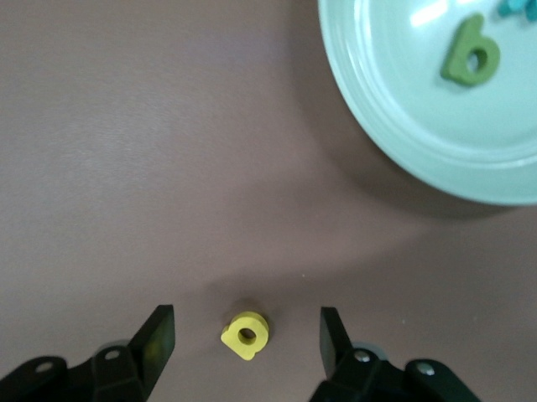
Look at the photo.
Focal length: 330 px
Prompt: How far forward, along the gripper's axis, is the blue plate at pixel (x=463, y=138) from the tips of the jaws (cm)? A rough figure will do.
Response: 2

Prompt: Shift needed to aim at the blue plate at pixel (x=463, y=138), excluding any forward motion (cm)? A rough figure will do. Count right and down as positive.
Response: 12, -9

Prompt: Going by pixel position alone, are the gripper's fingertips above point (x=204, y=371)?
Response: yes

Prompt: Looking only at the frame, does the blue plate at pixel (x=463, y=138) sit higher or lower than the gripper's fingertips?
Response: higher

